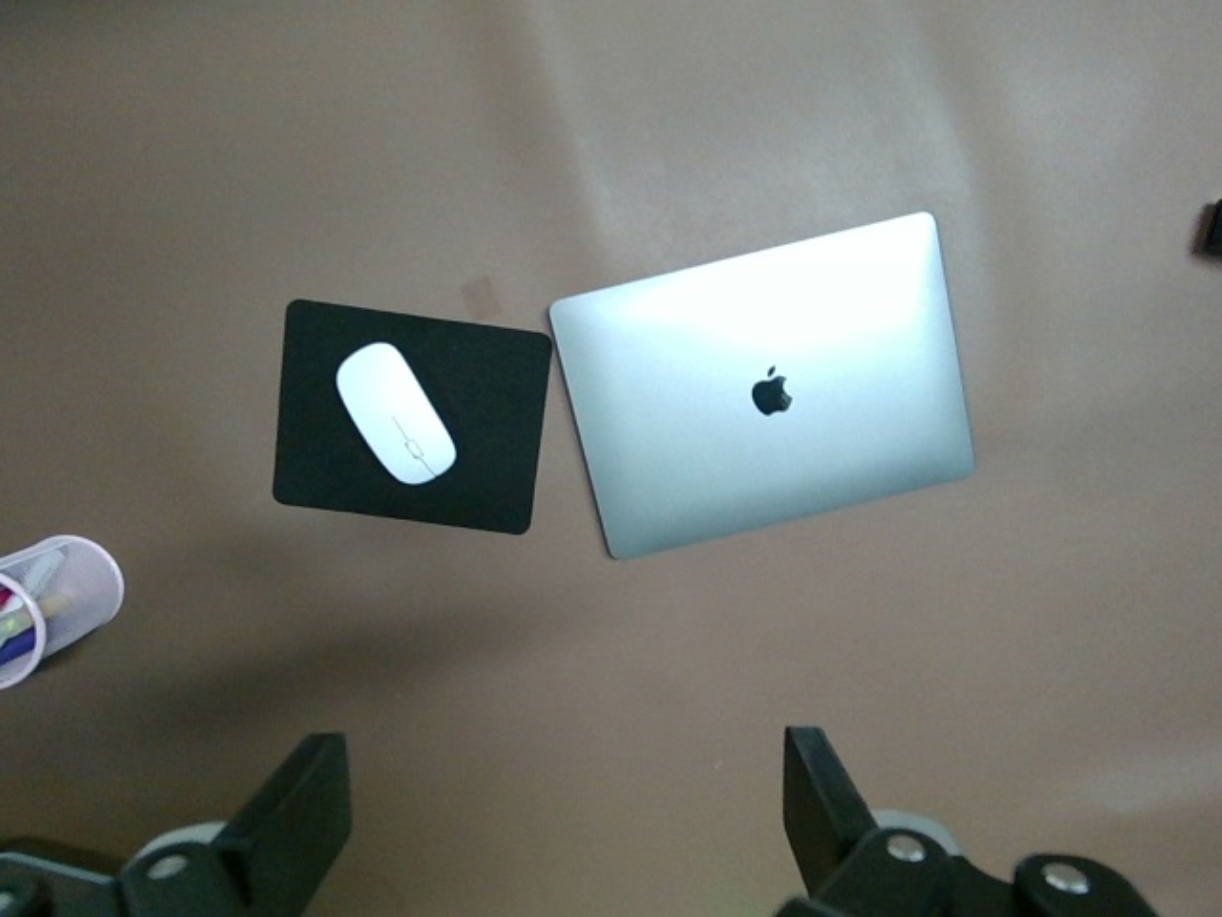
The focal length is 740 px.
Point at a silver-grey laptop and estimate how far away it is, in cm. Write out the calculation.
Pixel: (770, 386)
Edges: (579, 432), (953, 342)
Size in the image = √((953 − 579)² + (432 − 342)²) = 385 px
Real size ≈ 30.1 cm
Distance from the camera = focal length × real size / size in the image = 740 × 30.1 / 385 = 57.9 cm
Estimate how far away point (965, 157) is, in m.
0.560
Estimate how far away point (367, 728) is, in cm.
62.3
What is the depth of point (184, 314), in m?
0.566
